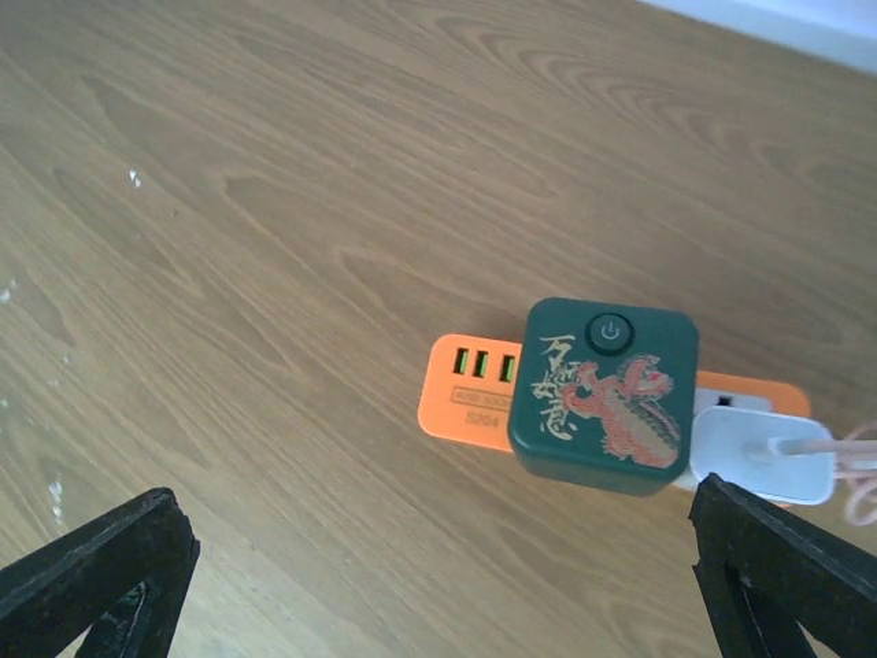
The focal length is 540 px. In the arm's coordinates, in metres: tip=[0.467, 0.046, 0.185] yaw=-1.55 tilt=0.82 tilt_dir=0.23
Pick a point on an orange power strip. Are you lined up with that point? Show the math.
Orange power strip: at (473, 391)
Going straight down, the gripper lands at: (523, 517)
Offset right in the picture ≈ -0.016 m
Offset up in the picture ≈ 0.054 m
Picture right, in the arm's axes = (cos(yaw), sin(yaw)) = (cos(-1.55), sin(-1.55)) = (0.021, -1.000)
Picture up, in the arm's axes = (-sin(yaw), cos(yaw)) = (1.000, 0.021)
Move = offset right · picture right + offset up · picture up = -0.016 · (0.021, -1.000) + 0.054 · (1.000, 0.021) = (0.054, 0.017) m
Goal = tip + move = (0.467, 0.046) + (0.054, 0.017) = (0.521, 0.063) m
Length of the move = √(0.054² + 0.017²) = 0.057 m
Lined up (within 0.02 m)? 0.057 ≥ 0.02, so no
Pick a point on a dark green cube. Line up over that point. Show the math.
Dark green cube: at (603, 395)
Going straight down, the gripper lands at: (523, 517)
Offset right in the picture ≈ 0.036 m
Offset up in the picture ≈ 0.036 m
Picture right, in the arm's axes = (cos(yaw), sin(yaw)) = (cos(-1.55), sin(-1.55)) = (0.021, -1.000)
Picture up, in the arm's axes = (-sin(yaw), cos(yaw)) = (1.000, 0.021)
Move = offset right · picture right + offset up · picture up = 0.036 · (0.021, -1.000) + 0.036 · (1.000, 0.021) = (0.037, -0.035) m
Goal = tip + move = (0.467, 0.046) + (0.037, -0.035) = (0.504, 0.011) m
Length of the move = √(0.037² + (-0.035)²) = 0.051 m
Lined up to begin with (within 0.02 m)? 0.051 ≥ 0.02, so no
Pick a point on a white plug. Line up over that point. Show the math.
White plug: at (761, 459)
Going straight down, the gripper lands at: (523, 517)
Offset right in the picture ≈ 0.083 m
Offset up in the picture ≈ 0.016 m
Picture right, in the arm's axes = (cos(yaw), sin(yaw)) = (cos(-1.55), sin(-1.55)) = (0.021, -1.000)
Picture up, in the arm's axes = (-sin(yaw), cos(yaw)) = (1.000, 0.021)
Move = offset right · picture right + offset up · picture up = 0.083 · (0.021, -1.000) + 0.016 · (1.000, 0.021) = (0.018, -0.083) m
Goal = tip + move = (0.467, 0.046) + (0.018, -0.083) = (0.485, -0.037) m
Length of the move = √(0.018² + (-0.083)²) = 0.085 m
Lined up to begin with (within 0.02 m)? 0.085 ≥ 0.02, so no
